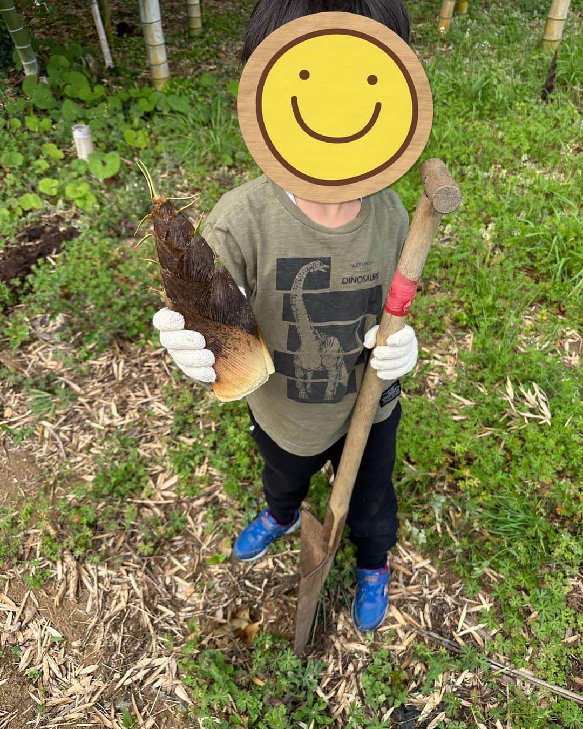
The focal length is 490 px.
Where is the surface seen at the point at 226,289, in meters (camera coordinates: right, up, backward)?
(-0.15, 0.18, -1.18)

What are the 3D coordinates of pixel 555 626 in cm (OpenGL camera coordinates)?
(108, -107, -202)

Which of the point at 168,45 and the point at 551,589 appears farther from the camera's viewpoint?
the point at 168,45

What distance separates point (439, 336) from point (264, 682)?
2.02m

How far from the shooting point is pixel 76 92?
4.40 metres

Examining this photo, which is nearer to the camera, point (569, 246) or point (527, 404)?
point (527, 404)

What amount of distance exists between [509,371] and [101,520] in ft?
7.49

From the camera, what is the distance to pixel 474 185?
143 inches

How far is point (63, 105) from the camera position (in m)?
4.20

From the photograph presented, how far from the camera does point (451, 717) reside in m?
1.87

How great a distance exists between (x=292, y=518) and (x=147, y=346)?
149cm

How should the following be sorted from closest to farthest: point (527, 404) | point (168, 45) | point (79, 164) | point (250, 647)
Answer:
point (250, 647)
point (527, 404)
point (79, 164)
point (168, 45)

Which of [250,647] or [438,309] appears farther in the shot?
[438,309]

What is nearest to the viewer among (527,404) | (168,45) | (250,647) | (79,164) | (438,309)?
(250,647)

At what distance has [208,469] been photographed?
102 inches

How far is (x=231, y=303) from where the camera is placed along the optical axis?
120 centimetres

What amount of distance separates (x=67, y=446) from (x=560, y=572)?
250cm

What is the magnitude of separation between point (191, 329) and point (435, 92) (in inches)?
164

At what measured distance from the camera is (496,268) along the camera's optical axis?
10.4 ft

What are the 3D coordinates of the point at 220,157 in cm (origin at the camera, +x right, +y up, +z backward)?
(-58, 170, -405)

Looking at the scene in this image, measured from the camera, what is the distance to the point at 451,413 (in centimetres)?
265

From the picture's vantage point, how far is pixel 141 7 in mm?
4066

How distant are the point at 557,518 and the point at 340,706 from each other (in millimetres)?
1263
